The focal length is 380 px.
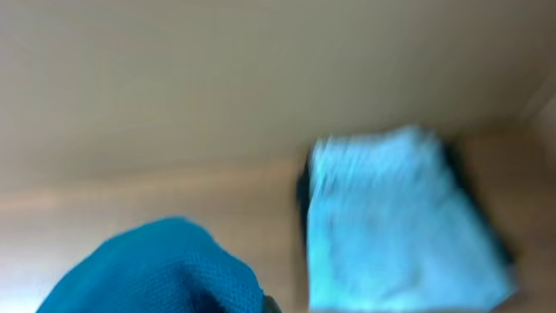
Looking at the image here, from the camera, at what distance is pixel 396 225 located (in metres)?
0.565

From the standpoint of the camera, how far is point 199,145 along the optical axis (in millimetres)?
665

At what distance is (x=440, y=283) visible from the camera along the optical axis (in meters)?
0.509

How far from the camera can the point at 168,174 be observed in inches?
28.01

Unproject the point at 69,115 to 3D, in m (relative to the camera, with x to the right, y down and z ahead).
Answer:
(-0.319, -0.063, 0.561)

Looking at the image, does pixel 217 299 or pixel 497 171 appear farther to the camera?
pixel 497 171

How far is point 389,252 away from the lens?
1.789 feet

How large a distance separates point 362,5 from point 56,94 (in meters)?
0.429

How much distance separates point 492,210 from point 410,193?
0.132 metres

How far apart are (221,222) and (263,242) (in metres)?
0.083

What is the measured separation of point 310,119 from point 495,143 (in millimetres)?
325

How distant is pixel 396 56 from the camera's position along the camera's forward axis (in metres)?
0.534

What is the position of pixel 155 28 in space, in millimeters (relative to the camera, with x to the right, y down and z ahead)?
(-147, -154, 454)

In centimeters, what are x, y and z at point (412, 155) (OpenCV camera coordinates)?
(21.1, 0.0, 60.9)

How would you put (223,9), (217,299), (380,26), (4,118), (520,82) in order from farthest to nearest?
(520,82) > (4,118) > (380,26) > (223,9) > (217,299)

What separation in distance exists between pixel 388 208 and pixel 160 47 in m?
0.397

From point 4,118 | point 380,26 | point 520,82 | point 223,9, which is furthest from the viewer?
point 520,82

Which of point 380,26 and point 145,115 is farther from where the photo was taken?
point 145,115

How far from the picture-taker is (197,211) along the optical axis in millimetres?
656

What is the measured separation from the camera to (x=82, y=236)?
0.650 m

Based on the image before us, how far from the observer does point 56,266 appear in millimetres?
618

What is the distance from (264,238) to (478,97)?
1.349 feet
